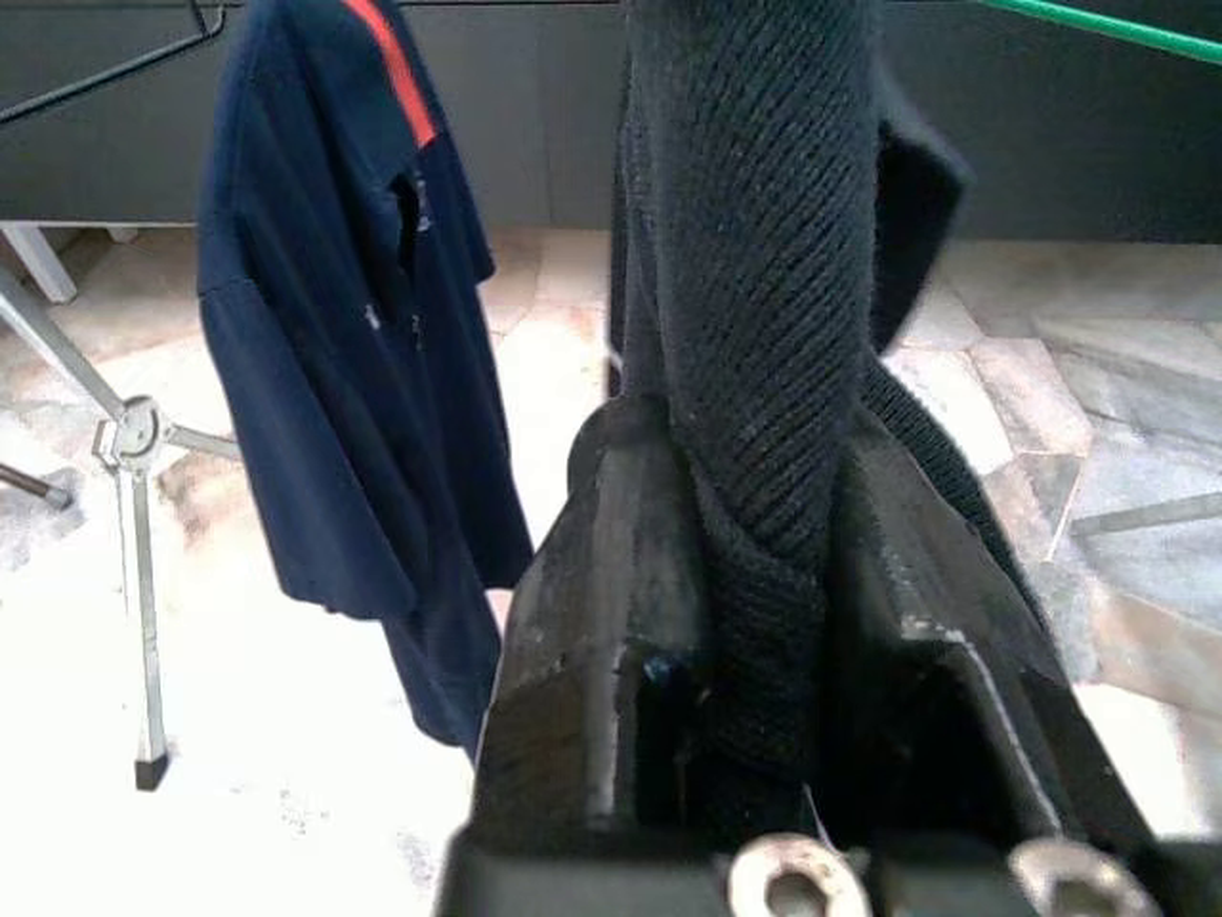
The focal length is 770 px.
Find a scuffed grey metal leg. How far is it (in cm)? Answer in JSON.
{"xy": [134, 482], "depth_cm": 79.6}
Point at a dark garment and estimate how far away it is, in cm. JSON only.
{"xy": [346, 258], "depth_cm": 40.7}
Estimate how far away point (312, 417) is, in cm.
36.0
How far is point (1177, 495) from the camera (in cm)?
108.2
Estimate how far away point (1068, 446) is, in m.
1.160
